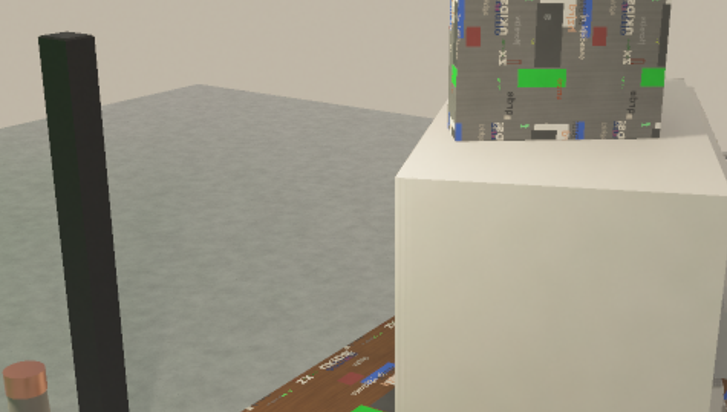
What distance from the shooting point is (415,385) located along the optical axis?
0.919 meters

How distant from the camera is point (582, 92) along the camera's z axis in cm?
97.6

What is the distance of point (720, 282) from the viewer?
2.734 ft

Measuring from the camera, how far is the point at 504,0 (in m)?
0.946

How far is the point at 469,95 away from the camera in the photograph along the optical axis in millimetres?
971

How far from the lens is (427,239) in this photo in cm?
87.6

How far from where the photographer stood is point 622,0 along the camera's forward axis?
0.952m

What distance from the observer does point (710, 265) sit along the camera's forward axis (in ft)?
2.726

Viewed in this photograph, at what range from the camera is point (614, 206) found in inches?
32.81
